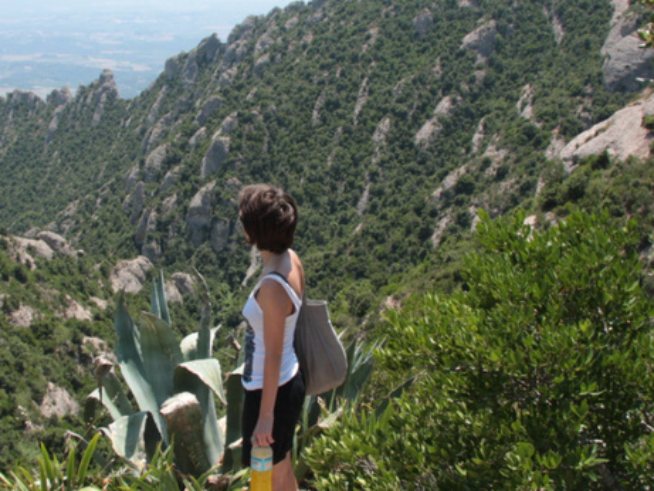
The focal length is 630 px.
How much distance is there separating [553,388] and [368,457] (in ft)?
2.36

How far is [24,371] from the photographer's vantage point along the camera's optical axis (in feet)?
91.7

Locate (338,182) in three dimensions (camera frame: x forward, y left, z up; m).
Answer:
(49.14, -0.74, 4.96)

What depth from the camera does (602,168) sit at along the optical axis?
26813mm

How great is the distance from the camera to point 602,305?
2.20 m

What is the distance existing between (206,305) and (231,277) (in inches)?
1687

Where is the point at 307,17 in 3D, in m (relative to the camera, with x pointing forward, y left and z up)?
(67.92, 2.32, 24.83)

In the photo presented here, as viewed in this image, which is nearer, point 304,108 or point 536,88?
point 536,88

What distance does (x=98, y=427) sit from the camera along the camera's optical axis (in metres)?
3.59

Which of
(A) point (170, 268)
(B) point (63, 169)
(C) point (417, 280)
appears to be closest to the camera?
(C) point (417, 280)

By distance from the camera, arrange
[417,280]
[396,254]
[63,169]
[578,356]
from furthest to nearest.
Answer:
[63,169] → [396,254] → [417,280] → [578,356]

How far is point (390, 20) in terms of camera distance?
58.1m

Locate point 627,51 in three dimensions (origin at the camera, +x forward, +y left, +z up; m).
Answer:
(40.35, -18.17, 11.89)

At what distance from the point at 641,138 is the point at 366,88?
28644 millimetres

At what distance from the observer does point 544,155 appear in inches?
1453

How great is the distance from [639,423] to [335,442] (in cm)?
99

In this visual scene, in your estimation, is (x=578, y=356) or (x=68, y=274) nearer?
(x=578, y=356)

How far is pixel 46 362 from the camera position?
29.8m

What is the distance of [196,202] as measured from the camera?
48.6 meters

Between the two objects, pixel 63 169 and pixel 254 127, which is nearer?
pixel 254 127

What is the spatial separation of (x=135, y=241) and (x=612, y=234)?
172ft

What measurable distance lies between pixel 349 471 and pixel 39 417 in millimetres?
24236

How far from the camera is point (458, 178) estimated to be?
40763 millimetres
